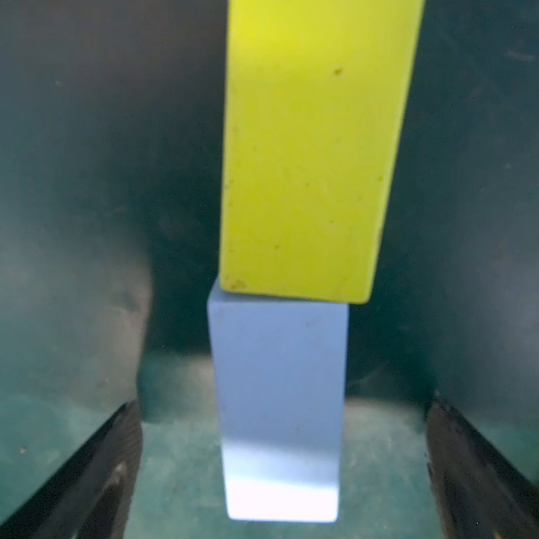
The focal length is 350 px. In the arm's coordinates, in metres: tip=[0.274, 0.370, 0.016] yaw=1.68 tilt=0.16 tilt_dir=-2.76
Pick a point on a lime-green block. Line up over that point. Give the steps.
Lime-green block: at (310, 125)
Spot straight below the gripper: (277, 434)
Gap right in the picture: about 0.005 m
Gap up in the picture: about 0.076 m
Picture right, in the arm's axes = (cos(yaw), sin(yaw)) = (cos(1.68), sin(1.68)) = (-0.109, 0.994)
Picture up, in the arm's axes = (-sin(yaw), cos(yaw)) = (-0.994, -0.109)
Move = gap right * picture right + gap up * picture up = 0.005 * (-0.109, 0.994) + 0.076 * (-0.994, -0.109) = (-0.076, -0.003) m
New position = tip + move = (0.274, 0.370) + (-0.076, -0.003) = (0.198, 0.367) m
Length of the move = sqrt((-0.076)^2 + (-0.003)^2) = 0.076 m
Lined up before moving (within 0.02 m)? 0.076 >= 0.02, so no
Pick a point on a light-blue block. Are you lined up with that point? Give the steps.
Light-blue block: at (279, 410)
Spot straight below the gripper: (277, 434)
Gap right in the picture: about 0.001 m
Gap up in the picture: about 0.019 m
Picture right, in the arm's axes = (cos(yaw), sin(yaw)) = (cos(1.68), sin(1.68)) = (-0.109, 0.994)
Picture up, in the arm's axes = (-sin(yaw), cos(yaw)) = (-0.994, -0.109)
Move = gap right * picture right + gap up * picture up = 0.001 * (-0.109, 0.994) + 0.019 * (-0.994, -0.109) = (-0.019, -0.001) m
New position = tip + move = (0.274, 0.370) + (-0.019, -0.001) = (0.255, 0.369) m
Length of the move = sqrt((-0.019)^2 + (-0.001)^2) = 0.019 m
Lined up (within 0.02 m)? 0.019 < 0.02, so yes
